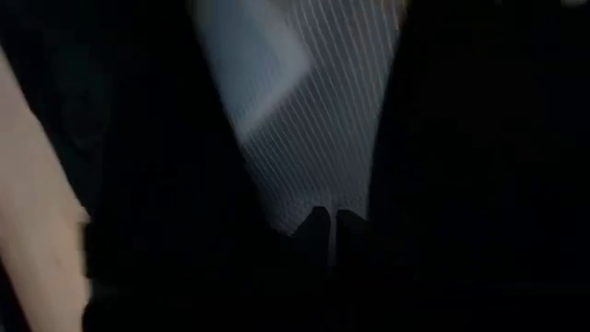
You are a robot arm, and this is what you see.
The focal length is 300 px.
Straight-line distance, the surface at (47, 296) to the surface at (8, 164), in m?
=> In the real scene, the surface at (47, 296) and the surface at (8, 164) are separated by 0.142m, point to point.
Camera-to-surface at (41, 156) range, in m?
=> The camera is separated from the surface at (41, 156) by 0.285m.
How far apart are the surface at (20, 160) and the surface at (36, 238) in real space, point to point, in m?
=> As the crow flies, the surface at (20, 160) to the surface at (36, 238) is 0.081m.
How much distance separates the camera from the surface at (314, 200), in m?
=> The z-distance from the camera to the surface at (314, 200) is 0.175m.
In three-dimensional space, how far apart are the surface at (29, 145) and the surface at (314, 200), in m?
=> The estimated distance from the surface at (314, 200) to the surface at (29, 145) is 0.298m.
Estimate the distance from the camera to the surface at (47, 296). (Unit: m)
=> The depth of the surface at (47, 296) is 0.303m.
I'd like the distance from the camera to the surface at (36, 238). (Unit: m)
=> The camera sees the surface at (36, 238) at a depth of 0.300m.
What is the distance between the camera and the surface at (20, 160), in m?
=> The surface at (20, 160) appears at a camera distance of 0.297m.
